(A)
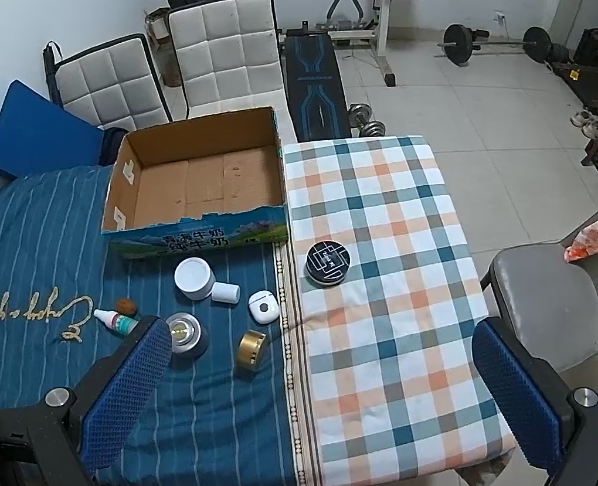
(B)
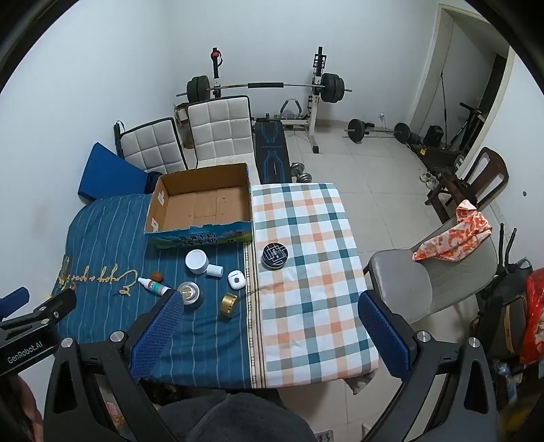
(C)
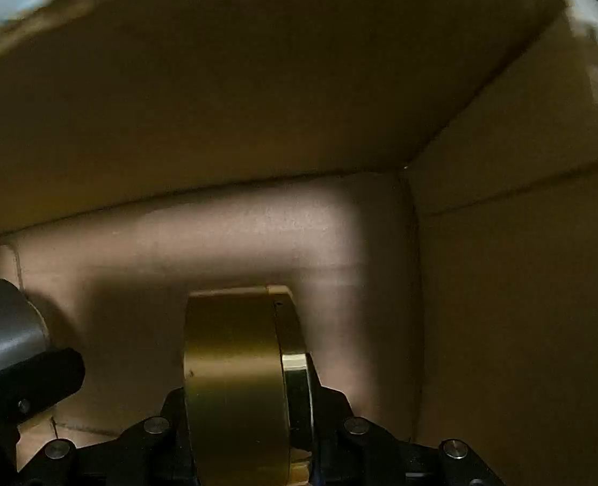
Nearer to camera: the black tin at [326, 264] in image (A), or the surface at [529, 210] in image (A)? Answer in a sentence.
The black tin at [326, 264] in image (A) and the surface at [529, 210] in image (A) differ in depth, and the closer of them is the black tin at [326, 264] in image (A).

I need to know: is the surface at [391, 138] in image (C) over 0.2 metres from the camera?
no

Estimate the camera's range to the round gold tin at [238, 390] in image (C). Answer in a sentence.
The distance from the camera to the round gold tin at [238, 390] in image (C) comes out to 0.07 metres.

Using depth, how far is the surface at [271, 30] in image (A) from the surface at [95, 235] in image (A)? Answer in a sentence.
The direct distance between the surface at [271, 30] in image (A) and the surface at [95, 235] in image (A) works out to 0.92 metres.

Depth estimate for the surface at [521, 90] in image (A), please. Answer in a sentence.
The distance from the camera to the surface at [521, 90] in image (A) comes out to 1.93 metres.

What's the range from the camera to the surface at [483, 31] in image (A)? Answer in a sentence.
Looking through the camera, the surface at [483, 31] in image (A) is about 2.10 metres away.

